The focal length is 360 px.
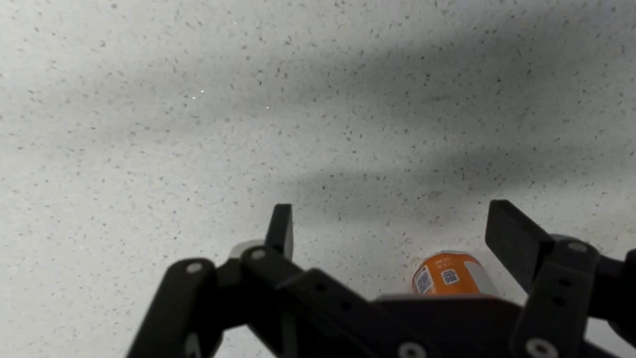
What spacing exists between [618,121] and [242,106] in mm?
243

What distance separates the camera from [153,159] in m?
0.243

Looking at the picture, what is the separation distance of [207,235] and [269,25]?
0.153 m

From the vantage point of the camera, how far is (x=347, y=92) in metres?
0.226

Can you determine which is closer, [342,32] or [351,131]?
[342,32]

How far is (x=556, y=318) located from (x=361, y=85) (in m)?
0.171

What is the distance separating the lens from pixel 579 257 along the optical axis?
0.367ft

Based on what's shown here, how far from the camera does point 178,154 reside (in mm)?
242

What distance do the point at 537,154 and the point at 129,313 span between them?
0.334 metres

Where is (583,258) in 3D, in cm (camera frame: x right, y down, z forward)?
(8.0, 2.4, 11.2)

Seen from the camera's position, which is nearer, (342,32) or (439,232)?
(342,32)

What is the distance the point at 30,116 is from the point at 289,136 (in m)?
0.162

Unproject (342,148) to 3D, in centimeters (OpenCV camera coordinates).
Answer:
(1.5, -2.0, 24.2)

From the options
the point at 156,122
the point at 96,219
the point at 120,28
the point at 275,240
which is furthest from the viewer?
the point at 96,219

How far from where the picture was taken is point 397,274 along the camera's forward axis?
28.8 centimetres

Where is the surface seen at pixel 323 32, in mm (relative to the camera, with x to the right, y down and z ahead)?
(2, -85, 211)

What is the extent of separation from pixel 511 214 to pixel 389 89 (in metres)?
0.113

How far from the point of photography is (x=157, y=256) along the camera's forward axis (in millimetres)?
276

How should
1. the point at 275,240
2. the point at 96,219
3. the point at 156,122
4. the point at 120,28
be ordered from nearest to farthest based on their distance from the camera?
the point at 275,240 < the point at 120,28 < the point at 156,122 < the point at 96,219

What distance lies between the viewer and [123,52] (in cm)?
21.3

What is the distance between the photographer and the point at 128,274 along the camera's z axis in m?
0.283

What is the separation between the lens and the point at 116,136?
23.6 cm

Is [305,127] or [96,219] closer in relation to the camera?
[305,127]
